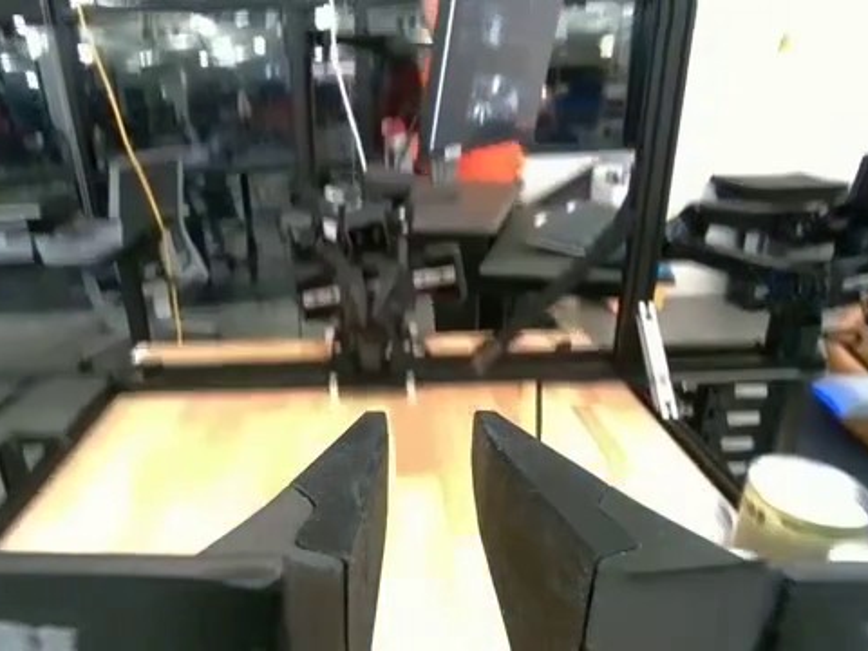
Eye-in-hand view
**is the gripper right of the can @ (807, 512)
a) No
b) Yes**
a

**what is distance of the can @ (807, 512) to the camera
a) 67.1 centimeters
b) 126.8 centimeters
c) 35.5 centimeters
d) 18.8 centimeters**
c

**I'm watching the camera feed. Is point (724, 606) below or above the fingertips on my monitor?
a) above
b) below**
b

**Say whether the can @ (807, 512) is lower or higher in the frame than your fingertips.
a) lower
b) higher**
a

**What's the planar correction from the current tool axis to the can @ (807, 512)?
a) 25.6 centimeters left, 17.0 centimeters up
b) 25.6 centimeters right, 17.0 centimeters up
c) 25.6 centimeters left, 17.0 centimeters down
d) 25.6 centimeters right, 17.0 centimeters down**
d

